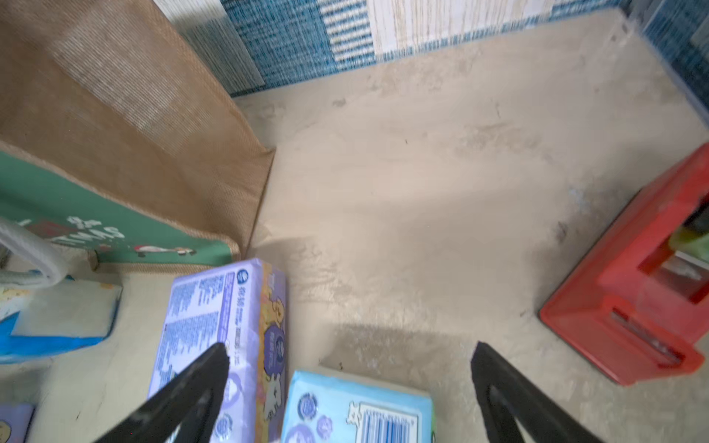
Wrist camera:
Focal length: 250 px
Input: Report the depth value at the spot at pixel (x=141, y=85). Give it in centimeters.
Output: Approximately 21.0 centimeters
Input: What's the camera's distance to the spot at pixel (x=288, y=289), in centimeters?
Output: Approximately 27.4 centimeters
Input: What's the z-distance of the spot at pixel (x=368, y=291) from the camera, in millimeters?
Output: Approximately 251 millimeters
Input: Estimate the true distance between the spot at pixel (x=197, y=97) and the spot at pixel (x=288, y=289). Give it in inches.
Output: Approximately 8.4 inches
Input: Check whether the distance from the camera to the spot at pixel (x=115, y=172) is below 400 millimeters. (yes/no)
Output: Yes
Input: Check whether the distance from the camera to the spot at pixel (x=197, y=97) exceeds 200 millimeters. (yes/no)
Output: Yes
